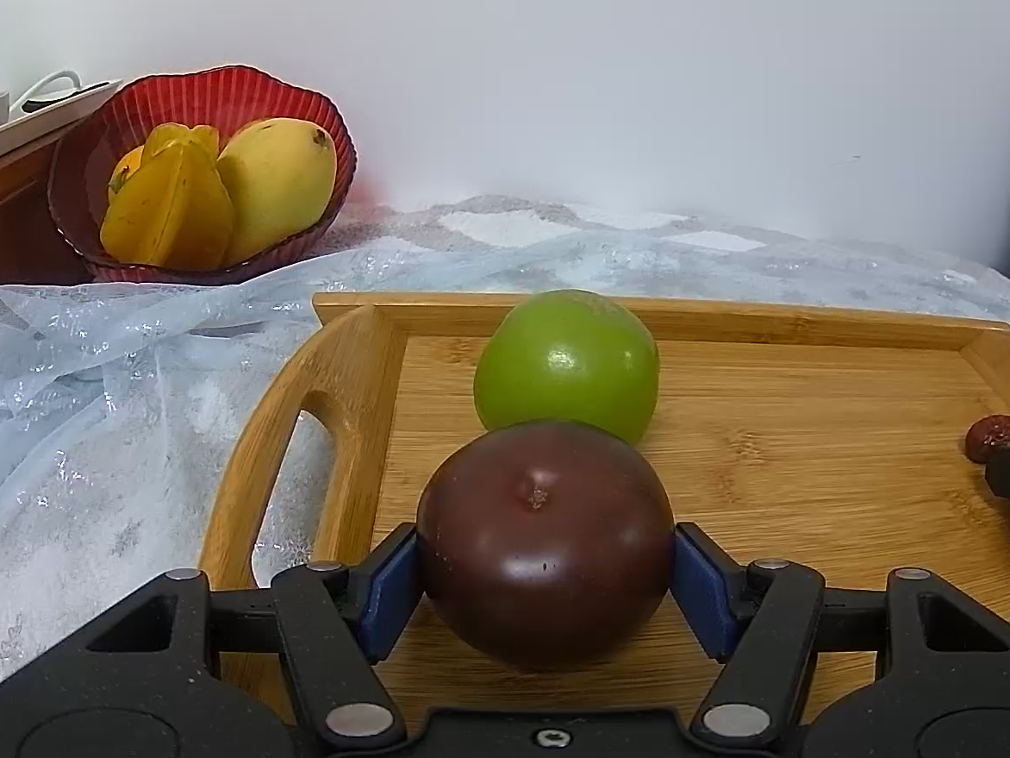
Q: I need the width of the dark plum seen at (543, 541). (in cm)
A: 5.5cm.
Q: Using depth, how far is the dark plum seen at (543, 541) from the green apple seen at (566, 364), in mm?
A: 71mm.
